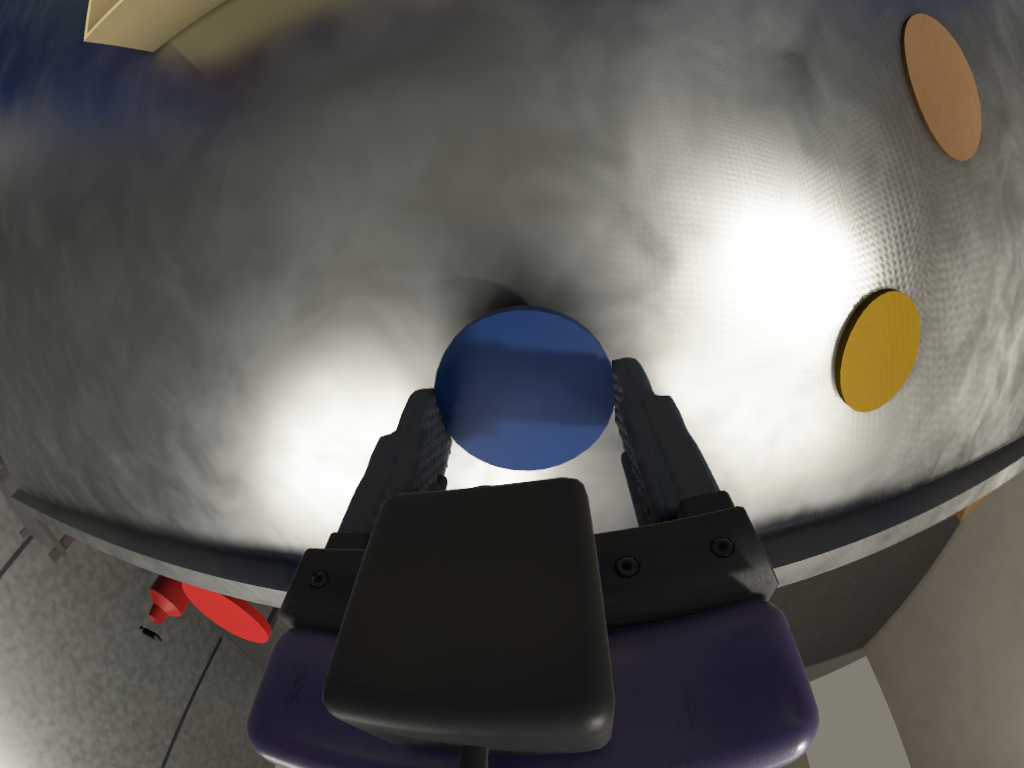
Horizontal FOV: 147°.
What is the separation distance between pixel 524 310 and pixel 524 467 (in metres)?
0.068

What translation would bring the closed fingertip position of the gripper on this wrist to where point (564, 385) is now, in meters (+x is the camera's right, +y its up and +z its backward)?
(0.014, 0.007, 0.010)

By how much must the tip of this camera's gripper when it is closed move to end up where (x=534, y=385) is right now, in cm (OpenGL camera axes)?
(0.2, 0.7, 0.9)

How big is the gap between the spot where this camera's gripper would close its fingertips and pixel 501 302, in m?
0.048

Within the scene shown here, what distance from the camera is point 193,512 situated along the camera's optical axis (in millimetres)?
261

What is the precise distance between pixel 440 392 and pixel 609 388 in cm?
6.4

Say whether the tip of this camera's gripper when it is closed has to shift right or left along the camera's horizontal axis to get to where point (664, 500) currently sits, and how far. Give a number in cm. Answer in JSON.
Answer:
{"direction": "right", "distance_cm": 2.9}

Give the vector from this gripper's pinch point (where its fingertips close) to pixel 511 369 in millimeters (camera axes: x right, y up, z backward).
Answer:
(-6, 13, 12)

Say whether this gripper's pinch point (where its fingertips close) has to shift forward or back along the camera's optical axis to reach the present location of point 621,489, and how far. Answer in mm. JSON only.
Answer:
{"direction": "forward", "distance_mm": 61}

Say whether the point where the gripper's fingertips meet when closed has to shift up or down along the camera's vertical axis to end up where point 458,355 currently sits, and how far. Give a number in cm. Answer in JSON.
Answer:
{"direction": "up", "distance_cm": 1.8}

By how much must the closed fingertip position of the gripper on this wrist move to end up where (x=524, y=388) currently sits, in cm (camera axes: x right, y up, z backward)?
(-0.1, 0.6, 0.9)

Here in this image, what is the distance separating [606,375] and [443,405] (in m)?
0.064

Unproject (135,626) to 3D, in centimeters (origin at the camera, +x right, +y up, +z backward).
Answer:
(-261.9, -168.7, -149.5)

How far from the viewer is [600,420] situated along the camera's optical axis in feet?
0.507

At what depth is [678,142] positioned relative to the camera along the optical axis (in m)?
0.137

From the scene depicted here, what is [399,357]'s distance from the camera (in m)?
0.187

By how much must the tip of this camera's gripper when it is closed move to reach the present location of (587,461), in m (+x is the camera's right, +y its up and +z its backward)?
(0.035, -0.034, -0.053)

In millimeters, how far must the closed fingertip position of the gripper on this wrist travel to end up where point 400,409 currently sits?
77

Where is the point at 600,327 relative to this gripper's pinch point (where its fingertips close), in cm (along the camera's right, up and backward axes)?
(3.4, 3.3, -1.9)

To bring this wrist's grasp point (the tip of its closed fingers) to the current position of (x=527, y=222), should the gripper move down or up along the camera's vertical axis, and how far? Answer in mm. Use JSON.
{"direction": "up", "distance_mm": 75}
